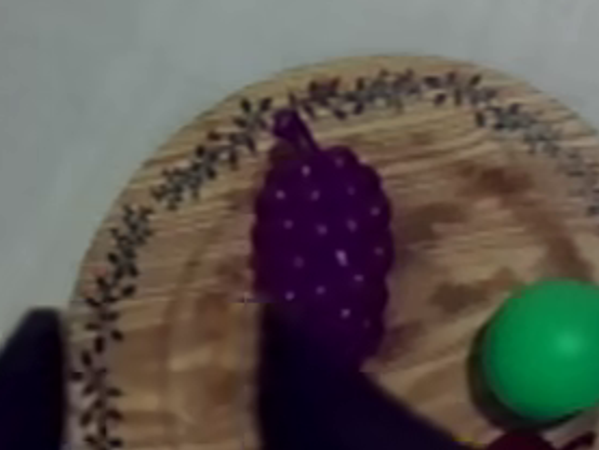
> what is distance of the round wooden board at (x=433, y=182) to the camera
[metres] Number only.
0.436
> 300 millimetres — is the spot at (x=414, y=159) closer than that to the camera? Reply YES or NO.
NO.
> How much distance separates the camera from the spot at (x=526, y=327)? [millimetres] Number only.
358
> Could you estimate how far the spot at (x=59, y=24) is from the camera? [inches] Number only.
19.6
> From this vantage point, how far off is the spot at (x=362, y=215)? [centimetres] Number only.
38.7
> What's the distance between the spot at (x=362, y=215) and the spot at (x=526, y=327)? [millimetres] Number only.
92
